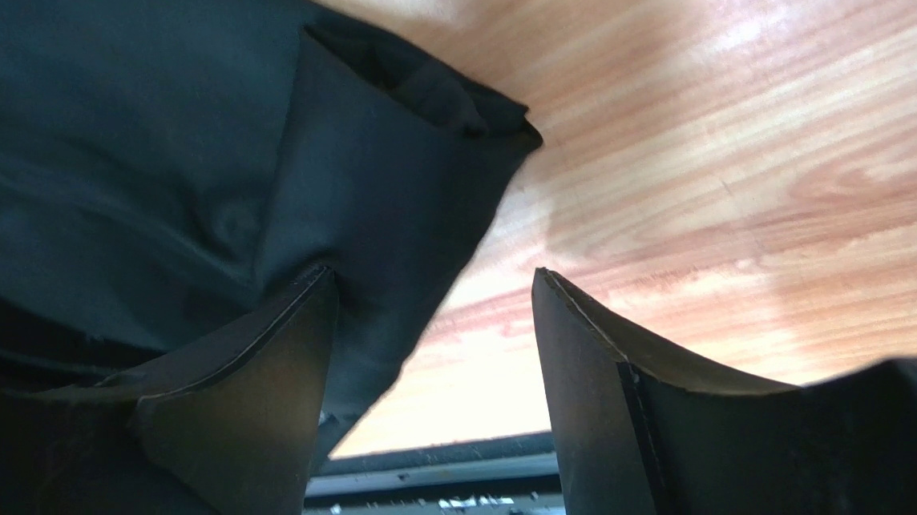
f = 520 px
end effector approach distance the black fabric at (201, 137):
2 inches
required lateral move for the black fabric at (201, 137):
left
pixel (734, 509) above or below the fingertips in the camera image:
below
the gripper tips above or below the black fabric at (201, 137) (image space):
below
